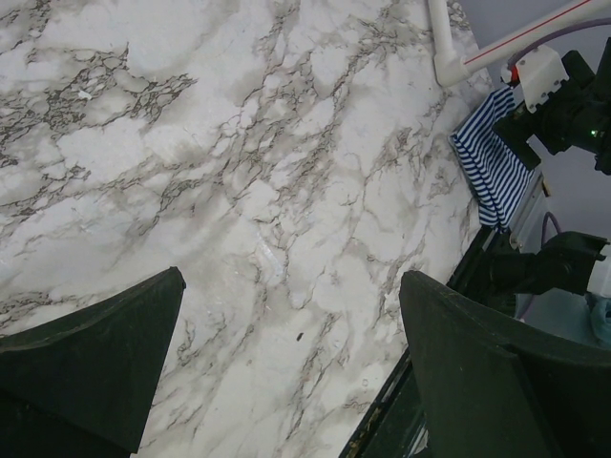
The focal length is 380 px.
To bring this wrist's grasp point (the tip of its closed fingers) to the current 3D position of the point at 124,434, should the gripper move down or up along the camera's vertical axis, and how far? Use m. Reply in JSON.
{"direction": "down", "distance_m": 0.036}

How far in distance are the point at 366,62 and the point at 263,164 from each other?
0.723 feet

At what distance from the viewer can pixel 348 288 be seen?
0.411 m

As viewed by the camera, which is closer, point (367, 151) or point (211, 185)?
point (211, 185)

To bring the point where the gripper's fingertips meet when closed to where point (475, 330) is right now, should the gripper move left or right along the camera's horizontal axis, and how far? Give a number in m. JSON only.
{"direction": "right", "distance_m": 0.045}

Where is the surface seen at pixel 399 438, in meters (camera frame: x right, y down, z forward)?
(0.108, 0.242, 0.438)

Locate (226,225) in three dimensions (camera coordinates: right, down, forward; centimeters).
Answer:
(-7.1, -0.7, 32.9)

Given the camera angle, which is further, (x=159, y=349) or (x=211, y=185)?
(x=211, y=185)

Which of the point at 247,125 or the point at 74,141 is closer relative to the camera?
the point at 74,141

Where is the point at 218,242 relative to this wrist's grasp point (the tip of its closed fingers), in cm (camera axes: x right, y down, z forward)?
(-7.1, -1.1, 17.4)

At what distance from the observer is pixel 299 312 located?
0.368 m

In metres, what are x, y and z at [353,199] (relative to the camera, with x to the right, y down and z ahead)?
(0.053, -0.039, 0.431)

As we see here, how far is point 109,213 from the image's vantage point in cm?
27.3

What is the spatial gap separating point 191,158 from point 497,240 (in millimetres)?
519

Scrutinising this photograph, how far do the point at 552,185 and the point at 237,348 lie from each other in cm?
74.6

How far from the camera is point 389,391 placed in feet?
1.433

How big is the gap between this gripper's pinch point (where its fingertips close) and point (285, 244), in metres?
0.218

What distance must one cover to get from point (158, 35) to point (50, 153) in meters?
0.133

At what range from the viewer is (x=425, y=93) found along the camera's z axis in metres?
0.548

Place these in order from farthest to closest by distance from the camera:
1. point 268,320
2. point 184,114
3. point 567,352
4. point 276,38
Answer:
1. point 276,38
2. point 268,320
3. point 184,114
4. point 567,352

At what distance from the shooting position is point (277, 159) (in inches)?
14.59

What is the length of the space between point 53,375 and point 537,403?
3.50 inches

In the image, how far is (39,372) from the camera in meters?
0.068

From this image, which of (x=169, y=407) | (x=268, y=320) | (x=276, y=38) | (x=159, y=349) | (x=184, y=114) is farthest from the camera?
(x=276, y=38)

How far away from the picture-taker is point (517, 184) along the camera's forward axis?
65.4cm

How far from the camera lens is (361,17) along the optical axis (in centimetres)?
47.5

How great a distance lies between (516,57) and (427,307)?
51.2 cm
